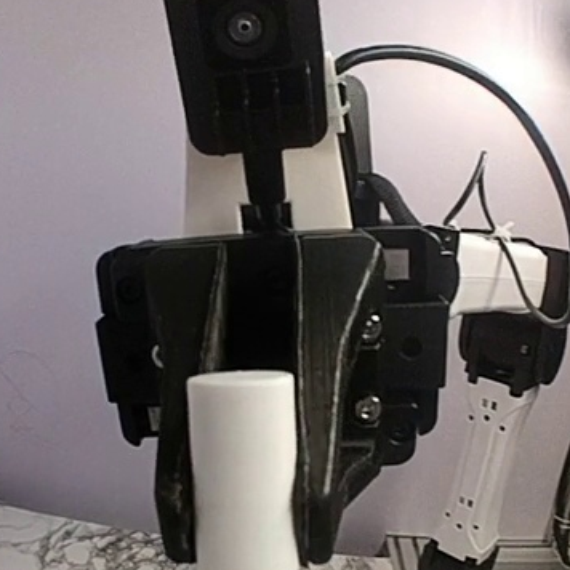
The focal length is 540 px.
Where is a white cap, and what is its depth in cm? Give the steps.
Location: (242, 418)
Edges: (194, 482), (294, 478)
Size in the image = √((294 - 194)² + (482 - 478)²) = 100 px
True size ≈ 1.4 cm
Distance = focal length · true size / size in the image = 540 · 1.4 / 100 = 7.6 cm
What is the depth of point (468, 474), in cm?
49.7
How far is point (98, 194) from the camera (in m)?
0.702
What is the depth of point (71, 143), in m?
0.687
